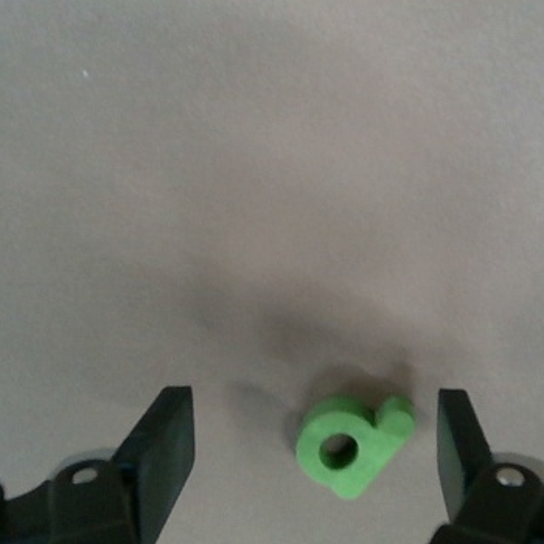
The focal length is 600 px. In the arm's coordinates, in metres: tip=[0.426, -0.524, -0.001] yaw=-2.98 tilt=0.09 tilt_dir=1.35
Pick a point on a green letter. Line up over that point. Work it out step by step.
Green letter: pixel (353, 443)
Spot straight below the gripper: (313, 436)
Gap right in the picture ≈ 0.011 m
Gap up in the picture ≈ -0.004 m
Picture right, in the arm's axes = (cos(yaw), sin(yaw)) = (cos(-2.98), sin(-2.98)) = (-0.987, -0.161)
Picture up, in the arm's axes = (-sin(yaw), cos(yaw)) = (0.161, -0.987)
Move = gap right × picture right + gap up × picture up = 0.011 × (-0.987, -0.161) + (-0.004) × (0.161, -0.987) = (-0.012, 0.002) m
Target = tip + move = (0.426, -0.524) + (-0.012, 0.002) = (0.414, -0.522) m
Length of the move = √((-0.012)² + 0.002²) = 0.012 m
Lined up before the move (within 0.02 m)? 0.012 < 0.02, so yes
